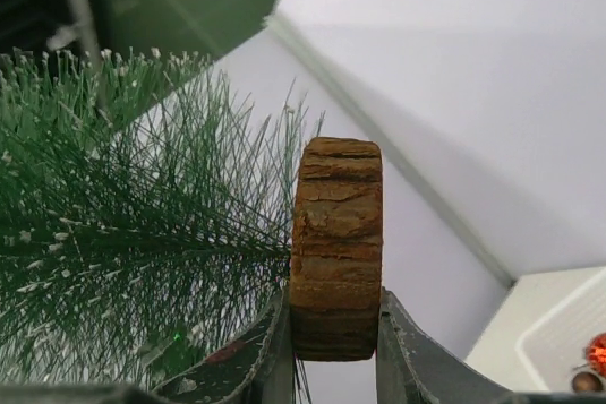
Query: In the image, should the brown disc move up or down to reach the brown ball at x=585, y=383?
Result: Down
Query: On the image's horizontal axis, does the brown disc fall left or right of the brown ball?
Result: Left
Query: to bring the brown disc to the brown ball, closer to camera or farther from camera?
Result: Farther
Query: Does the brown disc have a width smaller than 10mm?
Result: No
